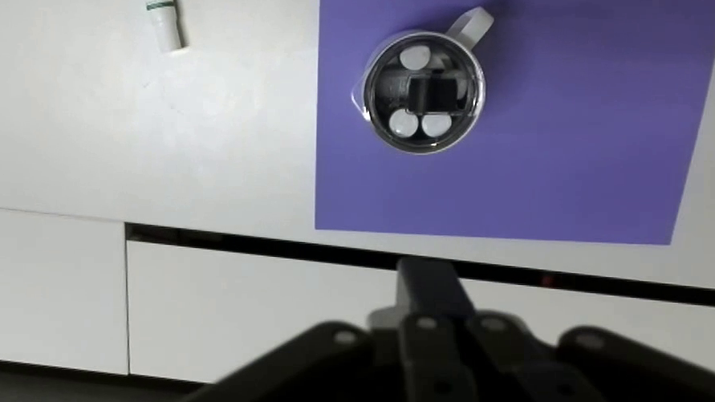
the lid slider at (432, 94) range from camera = 43 centimeters
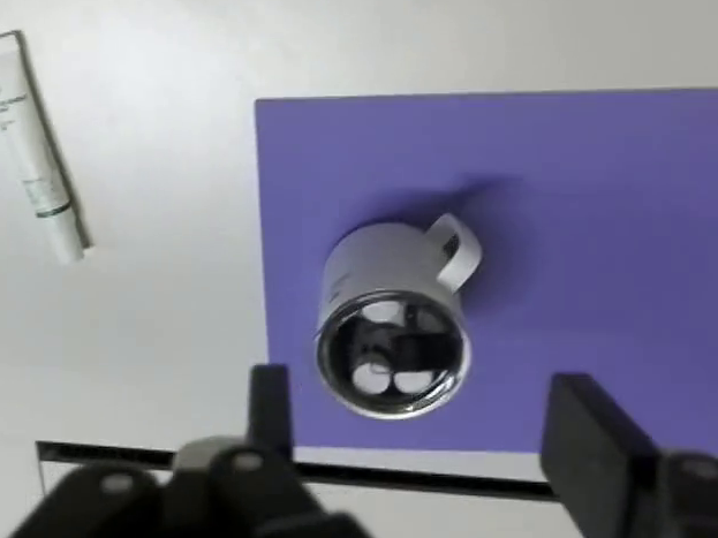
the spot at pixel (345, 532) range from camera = 10 centimeters
